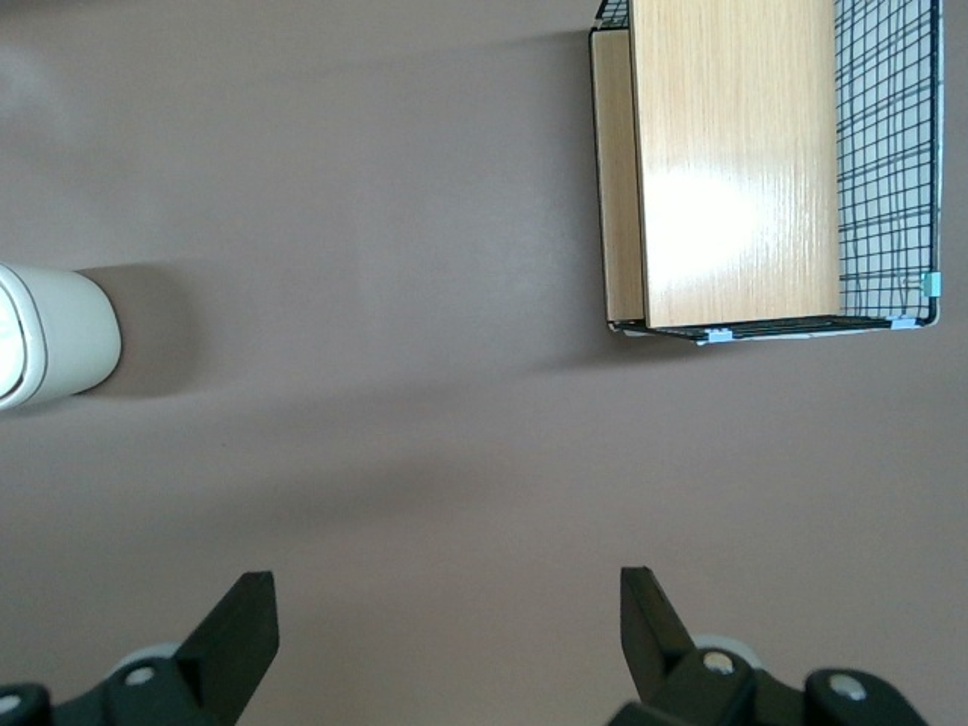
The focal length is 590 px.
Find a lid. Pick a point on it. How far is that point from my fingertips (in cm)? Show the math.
Where the fingertips would meet: at (454, 564), depth ~ 15.5 cm
Lid: at (11, 336), depth ~ 47.4 cm
Ahead = object depth - fingertip depth = 47.4 - 15.5 = 31.9 cm
Right of the fingertips ~ -38.4 cm
Down from the fingertips ~ -7.6 cm
Straight-line distance = sqrt(ahead**2 + right**2 + down**2) = sqrt(31.9**2 + (-38.4)**2 + (-7.6)**2) = 50.5 cm
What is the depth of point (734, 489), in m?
0.643
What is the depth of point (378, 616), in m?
0.649
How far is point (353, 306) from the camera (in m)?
0.613
